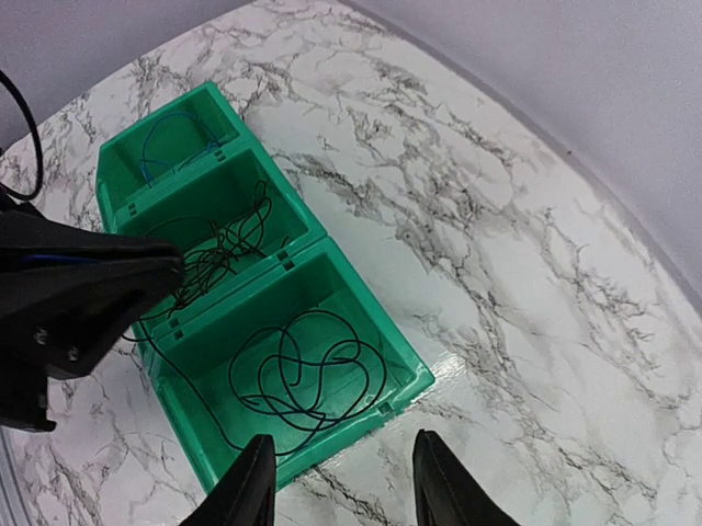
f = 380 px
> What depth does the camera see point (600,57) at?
0.279m.
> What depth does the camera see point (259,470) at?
0.076m.
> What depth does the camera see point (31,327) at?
0.102m.
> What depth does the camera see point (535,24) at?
0.322m.
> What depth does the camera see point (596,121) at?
0.330m.
